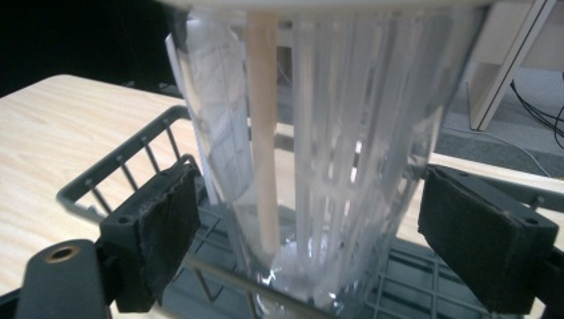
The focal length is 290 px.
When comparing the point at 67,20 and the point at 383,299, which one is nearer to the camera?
the point at 383,299

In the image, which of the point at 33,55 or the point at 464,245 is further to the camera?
the point at 33,55

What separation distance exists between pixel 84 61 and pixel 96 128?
1000 mm

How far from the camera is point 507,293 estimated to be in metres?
0.07

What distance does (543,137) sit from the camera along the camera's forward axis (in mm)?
1354

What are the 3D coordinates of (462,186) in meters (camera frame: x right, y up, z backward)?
(0.050, -0.008, -0.079)

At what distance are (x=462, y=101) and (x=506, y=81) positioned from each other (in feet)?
1.23

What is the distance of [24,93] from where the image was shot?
1.438 feet

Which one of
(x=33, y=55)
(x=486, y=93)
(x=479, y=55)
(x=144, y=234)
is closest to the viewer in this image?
(x=144, y=234)

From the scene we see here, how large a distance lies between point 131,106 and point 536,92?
6.903 ft

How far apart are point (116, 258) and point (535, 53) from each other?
1556mm

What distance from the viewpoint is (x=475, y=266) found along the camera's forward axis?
73 mm

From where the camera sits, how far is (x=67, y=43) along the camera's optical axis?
1.05 metres

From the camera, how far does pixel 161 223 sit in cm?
7.2

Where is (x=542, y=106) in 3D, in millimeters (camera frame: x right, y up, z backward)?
(1391, 280, -1533)

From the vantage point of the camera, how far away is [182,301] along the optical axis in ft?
0.60

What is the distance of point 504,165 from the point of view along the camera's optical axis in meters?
1.23

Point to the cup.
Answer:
(319, 152)
